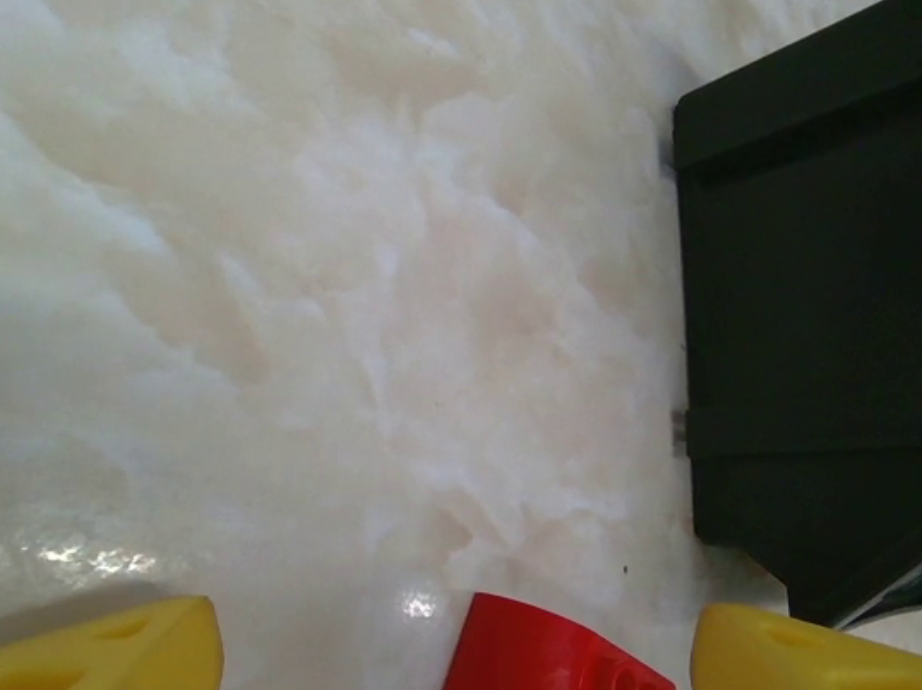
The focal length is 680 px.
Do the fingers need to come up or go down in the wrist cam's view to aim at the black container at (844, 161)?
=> up
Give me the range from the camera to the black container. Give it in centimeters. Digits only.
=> 17.8
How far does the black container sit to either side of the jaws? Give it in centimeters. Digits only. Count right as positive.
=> 10.3
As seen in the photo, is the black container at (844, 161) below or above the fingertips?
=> above
